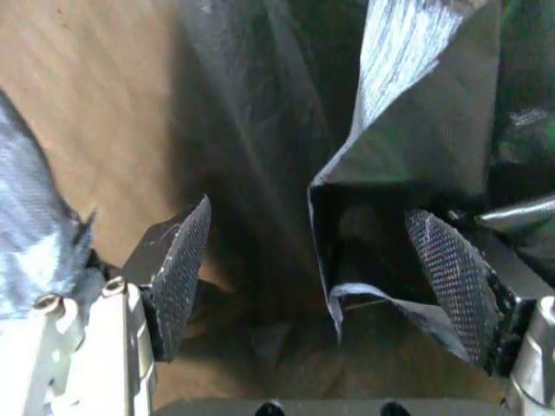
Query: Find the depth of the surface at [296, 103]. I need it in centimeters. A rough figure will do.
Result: 15 cm
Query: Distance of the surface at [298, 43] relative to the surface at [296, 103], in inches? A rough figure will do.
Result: 1 in
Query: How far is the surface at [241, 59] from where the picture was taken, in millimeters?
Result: 142 mm
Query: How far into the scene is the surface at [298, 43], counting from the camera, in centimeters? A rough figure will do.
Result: 14 cm
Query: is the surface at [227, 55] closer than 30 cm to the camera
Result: yes
